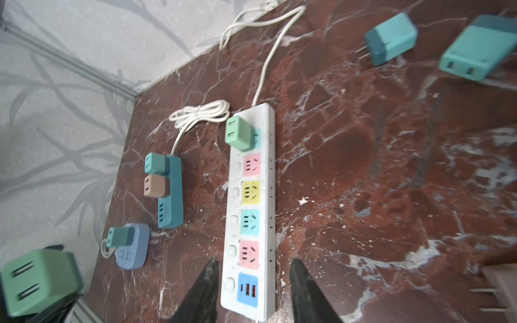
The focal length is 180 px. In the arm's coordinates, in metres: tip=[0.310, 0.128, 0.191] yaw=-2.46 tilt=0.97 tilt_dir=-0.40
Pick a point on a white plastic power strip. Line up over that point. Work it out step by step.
White plastic power strip: pixel (248, 264)
Spot straight below the gripper: (328, 246)
Offset right in the picture: about -0.106 m
Offset up in the picture: about -0.023 m
Picture right, in the arm's axes = (cos(yaw), sin(yaw)) = (cos(-2.46), sin(-2.46)) = (-0.777, -0.630)
Picture up, in the arm's axes = (-sin(yaw), cos(yaw)) = (0.630, -0.777)
Move = offset right * picture right + offset up * picture up = -0.106 * (-0.777, -0.630) + (-0.023) * (0.630, -0.777) = (0.068, 0.085) m
New position = tip + move = (0.310, 0.128) + (0.068, 0.085) = (0.378, 0.213) m
Distance to move = sqrt(0.068^2 + 0.085^2) = 0.109 m
Lined up already (within 0.02 m)? 0.109 >= 0.02, so no
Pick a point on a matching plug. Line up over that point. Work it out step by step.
Matching plug: pixel (390, 39)
Spot straight below the gripper: (328, 246)
Offset right in the picture: about 0.114 m
Offset up in the picture: about 0.229 m
Picture right, in the arm's axes = (cos(yaw), sin(yaw)) = (cos(-2.46), sin(-2.46)) = (-0.777, -0.630)
Picture up, in the arm's axes = (-sin(yaw), cos(yaw)) = (0.630, -0.777)
Move = offset right * picture right + offset up * picture up = 0.114 * (-0.777, -0.630) + 0.229 * (0.630, -0.777) = (0.056, -0.250) m
New position = tip + move = (0.310, 0.128) + (0.056, -0.250) = (0.366, -0.122) m
Distance to move = sqrt(0.056^2 + (-0.250)^2) = 0.256 m
Lined up already (within 0.02 m)? 0.256 >= 0.02, so no
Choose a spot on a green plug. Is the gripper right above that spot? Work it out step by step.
Green plug: pixel (239, 135)
Spot straight below the gripper: (328, 246)
Offset right in the picture: about -0.088 m
Offset up in the picture: about 0.144 m
Picture right, in the arm's axes = (cos(yaw), sin(yaw)) = (cos(-2.46), sin(-2.46)) = (-0.777, -0.630)
Picture up, in the arm's axes = (-sin(yaw), cos(yaw)) = (0.630, -0.777)
Move = offset right * picture right + offset up * picture up = -0.088 * (-0.777, -0.630) + 0.144 * (0.630, -0.777) = (0.159, -0.056) m
New position = tip + move = (0.310, 0.128) + (0.159, -0.056) = (0.469, 0.072) m
Distance to move = sqrt(0.159^2 + (-0.056)^2) = 0.169 m
Lined up (within 0.02 m)? 0.169 >= 0.02, so no
